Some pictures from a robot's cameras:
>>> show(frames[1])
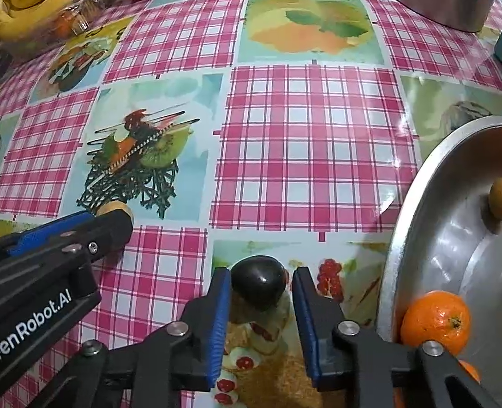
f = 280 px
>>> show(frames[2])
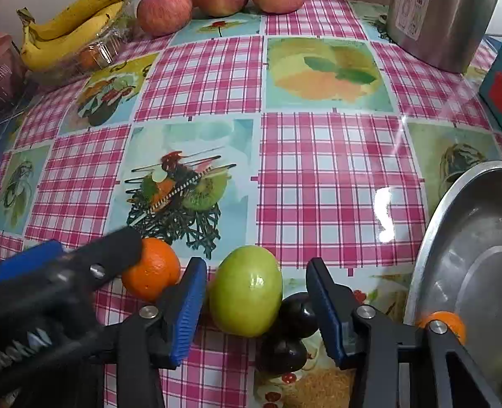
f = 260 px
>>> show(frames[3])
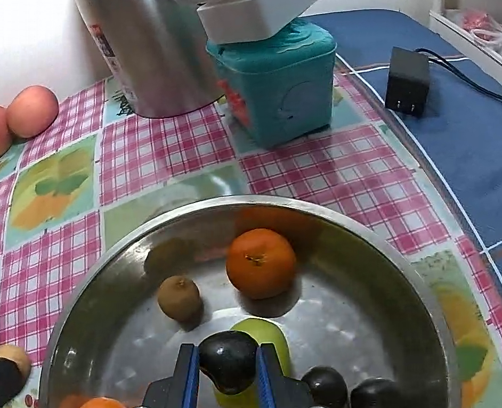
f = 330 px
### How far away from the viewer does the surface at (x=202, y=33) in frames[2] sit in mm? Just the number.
267

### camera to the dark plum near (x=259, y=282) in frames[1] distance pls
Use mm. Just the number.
122

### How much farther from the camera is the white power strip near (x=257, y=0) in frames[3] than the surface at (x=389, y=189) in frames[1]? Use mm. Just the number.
26

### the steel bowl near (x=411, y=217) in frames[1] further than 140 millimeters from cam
Nope

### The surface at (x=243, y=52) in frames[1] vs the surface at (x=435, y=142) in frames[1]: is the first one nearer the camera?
Nope

